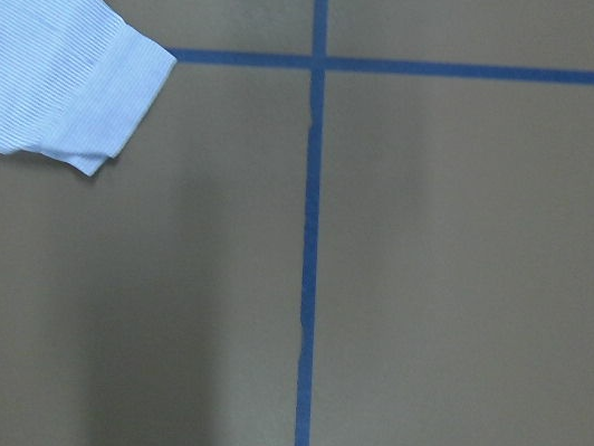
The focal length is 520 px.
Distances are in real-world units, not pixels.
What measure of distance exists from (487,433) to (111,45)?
37.7cm

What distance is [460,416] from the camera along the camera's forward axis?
1.183 feet

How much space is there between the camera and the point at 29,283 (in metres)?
0.35

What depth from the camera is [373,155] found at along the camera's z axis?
0.37 metres

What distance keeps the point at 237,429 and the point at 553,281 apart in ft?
0.80

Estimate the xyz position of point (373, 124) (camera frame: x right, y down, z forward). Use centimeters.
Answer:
(5.4, -7.0, 36.6)

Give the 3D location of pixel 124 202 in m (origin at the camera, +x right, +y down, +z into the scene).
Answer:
(-0.120, -0.014, 0.356)

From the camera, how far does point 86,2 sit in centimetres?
36.0

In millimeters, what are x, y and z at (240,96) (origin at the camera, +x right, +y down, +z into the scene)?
(-40, -89, 363)

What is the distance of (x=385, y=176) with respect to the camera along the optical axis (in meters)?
0.36

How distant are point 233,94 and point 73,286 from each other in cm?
17.3

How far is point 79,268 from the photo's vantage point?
35.2 centimetres

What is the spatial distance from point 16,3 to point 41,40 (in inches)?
1.28

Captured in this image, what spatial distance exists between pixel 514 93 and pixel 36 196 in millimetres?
344

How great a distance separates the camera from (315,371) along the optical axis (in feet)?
1.17

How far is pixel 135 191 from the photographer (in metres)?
0.36

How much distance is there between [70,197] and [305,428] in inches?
8.94

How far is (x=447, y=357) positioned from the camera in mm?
362
